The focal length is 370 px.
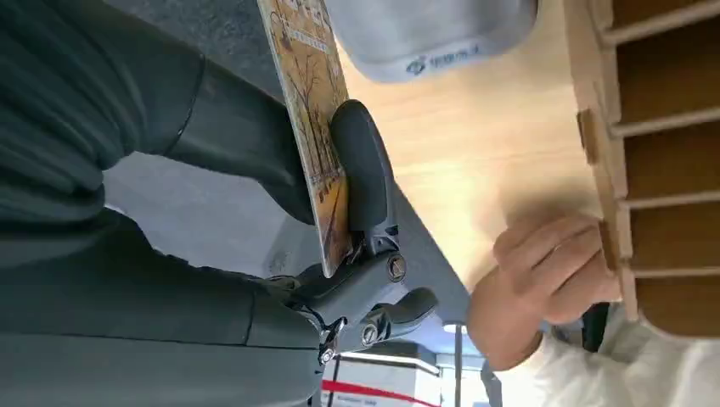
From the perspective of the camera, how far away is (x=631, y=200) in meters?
0.118

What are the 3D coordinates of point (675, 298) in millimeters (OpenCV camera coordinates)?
(118, 35, 137)

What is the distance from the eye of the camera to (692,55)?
10.9 centimetres

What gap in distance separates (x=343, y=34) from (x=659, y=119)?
13.4 centimetres

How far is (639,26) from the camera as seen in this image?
0.296 feet

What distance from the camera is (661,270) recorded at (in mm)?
126

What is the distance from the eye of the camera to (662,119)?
101 mm

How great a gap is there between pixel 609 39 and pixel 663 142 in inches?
2.21

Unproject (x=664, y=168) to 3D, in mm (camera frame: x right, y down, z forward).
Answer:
(100, -12, 120)

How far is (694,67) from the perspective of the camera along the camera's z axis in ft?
0.348

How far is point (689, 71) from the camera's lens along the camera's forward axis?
0.347 feet

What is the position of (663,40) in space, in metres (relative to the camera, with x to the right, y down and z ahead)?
(0.097, -0.053, 0.117)

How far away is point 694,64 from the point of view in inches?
4.20

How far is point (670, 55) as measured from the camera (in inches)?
4.41

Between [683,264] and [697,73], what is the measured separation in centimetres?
6.3
